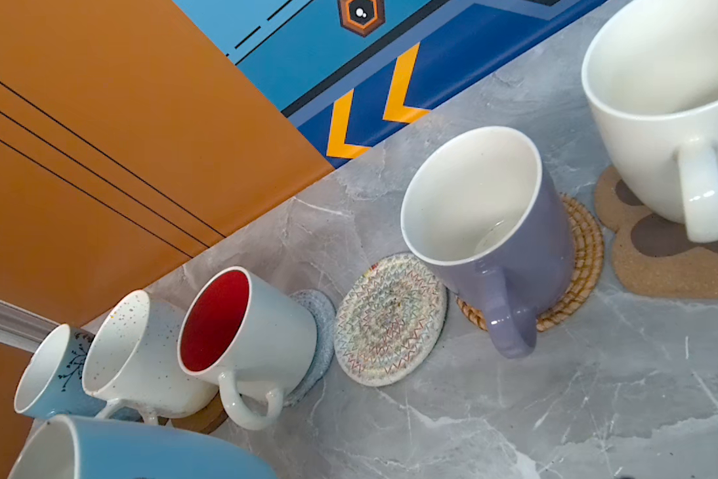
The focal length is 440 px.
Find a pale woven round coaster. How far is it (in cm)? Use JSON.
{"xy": [391, 315], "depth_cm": 35.5}
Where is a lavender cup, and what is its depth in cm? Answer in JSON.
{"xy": [474, 175], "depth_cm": 28.6}
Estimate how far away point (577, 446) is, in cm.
24.1
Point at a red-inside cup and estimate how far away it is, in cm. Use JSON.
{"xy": [216, 315], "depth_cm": 38.0}
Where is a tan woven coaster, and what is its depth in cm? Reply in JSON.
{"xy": [588, 235], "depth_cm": 29.1}
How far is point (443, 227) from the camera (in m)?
0.29
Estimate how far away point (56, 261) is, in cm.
65.5
